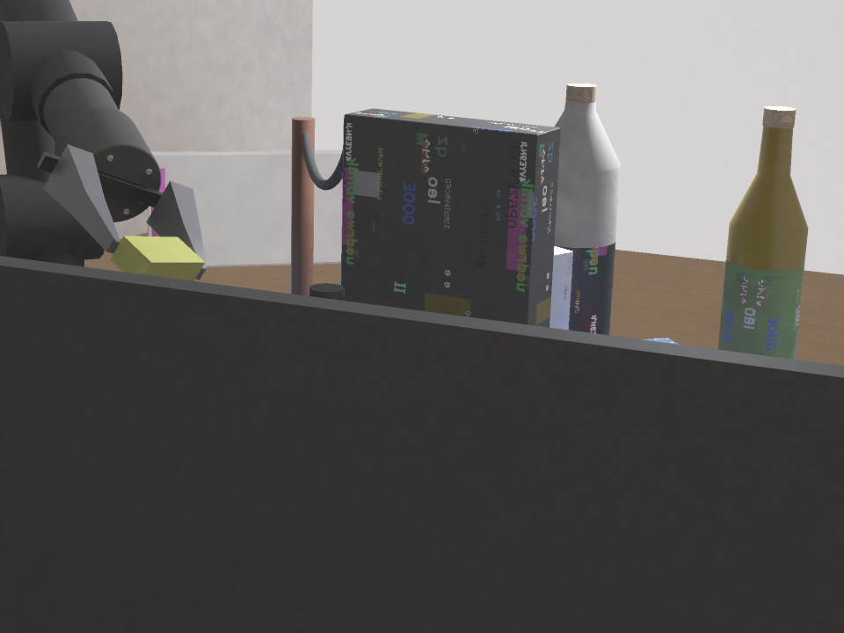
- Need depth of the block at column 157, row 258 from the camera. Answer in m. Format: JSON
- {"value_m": 1.02}
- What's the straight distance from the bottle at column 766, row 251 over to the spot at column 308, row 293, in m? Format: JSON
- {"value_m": 0.55}
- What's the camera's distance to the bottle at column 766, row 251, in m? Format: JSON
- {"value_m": 1.41}
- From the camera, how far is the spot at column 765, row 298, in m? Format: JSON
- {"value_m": 1.42}
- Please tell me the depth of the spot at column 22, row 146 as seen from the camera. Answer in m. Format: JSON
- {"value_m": 1.36}
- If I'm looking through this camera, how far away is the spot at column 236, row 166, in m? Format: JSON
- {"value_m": 2.87}
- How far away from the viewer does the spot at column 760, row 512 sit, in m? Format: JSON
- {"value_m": 0.74}
